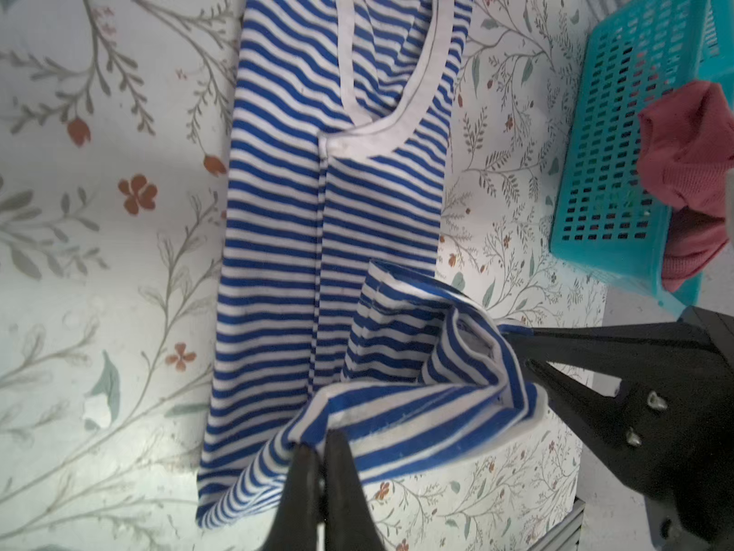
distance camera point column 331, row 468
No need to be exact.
The estimated depth of point column 331, row 468 from the camera is 0.07 m.

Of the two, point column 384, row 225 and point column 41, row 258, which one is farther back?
Between point column 384, row 225 and point column 41, row 258, the greater distance from the camera belongs to point column 384, row 225.

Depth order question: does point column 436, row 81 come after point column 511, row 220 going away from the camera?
No

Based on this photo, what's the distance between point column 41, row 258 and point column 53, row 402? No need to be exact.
Taking depth into account, point column 41, row 258 and point column 53, row 402 are 0.06 m apart.

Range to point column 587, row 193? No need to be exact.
The photo places point column 587, row 193 at a depth of 0.39 m.

